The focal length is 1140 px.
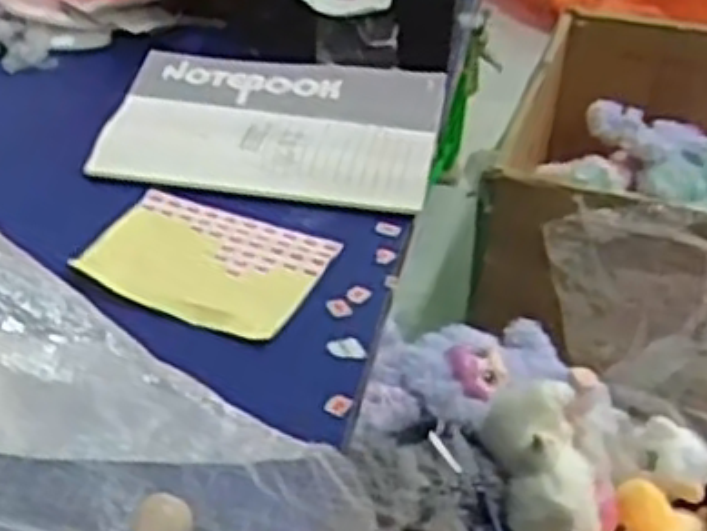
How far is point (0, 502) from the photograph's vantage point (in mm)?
453

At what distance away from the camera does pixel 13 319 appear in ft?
1.462

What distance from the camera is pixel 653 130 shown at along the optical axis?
1.487 metres

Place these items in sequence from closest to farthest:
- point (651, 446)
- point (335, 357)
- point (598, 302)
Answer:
point (335, 357) → point (651, 446) → point (598, 302)

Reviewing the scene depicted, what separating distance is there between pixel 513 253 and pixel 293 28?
0.594m

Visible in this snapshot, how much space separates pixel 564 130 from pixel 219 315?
105.3cm

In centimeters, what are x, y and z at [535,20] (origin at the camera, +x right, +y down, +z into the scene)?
(32.4, -44.1, 211.2)

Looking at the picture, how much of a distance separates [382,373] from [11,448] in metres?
0.543

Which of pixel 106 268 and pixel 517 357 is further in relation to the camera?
pixel 517 357

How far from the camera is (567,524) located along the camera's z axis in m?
0.815

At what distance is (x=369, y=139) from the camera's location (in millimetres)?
713

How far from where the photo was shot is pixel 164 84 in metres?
0.741

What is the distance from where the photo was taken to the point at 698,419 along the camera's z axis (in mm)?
847

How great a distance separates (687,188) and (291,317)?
3.200 feet

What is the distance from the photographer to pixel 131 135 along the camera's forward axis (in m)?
0.680

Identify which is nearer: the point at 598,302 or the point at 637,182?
the point at 598,302

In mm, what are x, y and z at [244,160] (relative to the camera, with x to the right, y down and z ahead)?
(-65, -62, 677)

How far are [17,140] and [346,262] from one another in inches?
8.98

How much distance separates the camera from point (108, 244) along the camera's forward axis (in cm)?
59.5

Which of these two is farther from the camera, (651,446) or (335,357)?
(651,446)

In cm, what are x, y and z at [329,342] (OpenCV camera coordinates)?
(-1.2, 3.8, 55.6)

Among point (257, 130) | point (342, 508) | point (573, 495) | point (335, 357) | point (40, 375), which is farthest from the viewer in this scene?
point (573, 495)

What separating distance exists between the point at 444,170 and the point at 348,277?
108.1 cm
